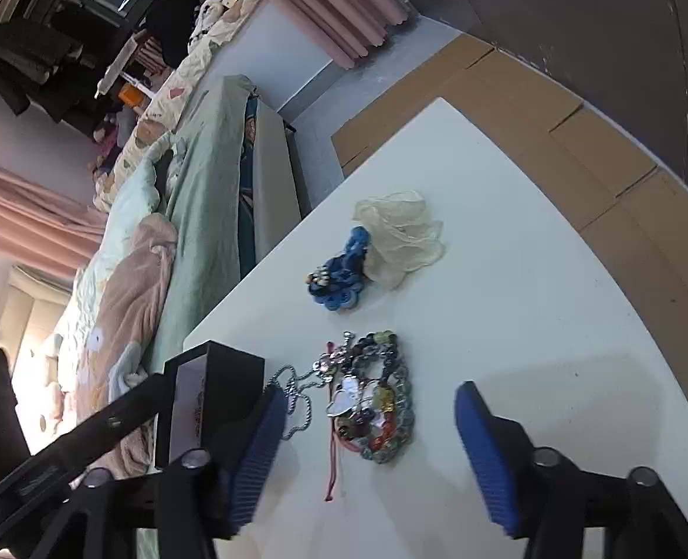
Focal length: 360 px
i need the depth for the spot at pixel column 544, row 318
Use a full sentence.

The estimated depth of the spot at pixel column 544, row 318 from the camera is 16.4 cm.

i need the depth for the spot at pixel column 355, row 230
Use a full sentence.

The estimated depth of the spot at pixel column 355, row 230 from the camera is 22.5 cm.

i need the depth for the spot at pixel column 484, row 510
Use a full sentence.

The estimated depth of the spot at pixel column 484, row 510 from the camera is 14.5 cm.

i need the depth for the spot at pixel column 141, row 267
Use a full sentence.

The estimated depth of the spot at pixel column 141, row 267 from the camera is 66.4 cm.

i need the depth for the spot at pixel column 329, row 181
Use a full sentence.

The estimated depth of the spot at pixel column 329, row 181 from the camera is 123.8 cm.

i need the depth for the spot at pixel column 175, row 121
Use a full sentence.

The estimated depth of the spot at pixel column 175, row 121 from the camera is 156.8 cm.

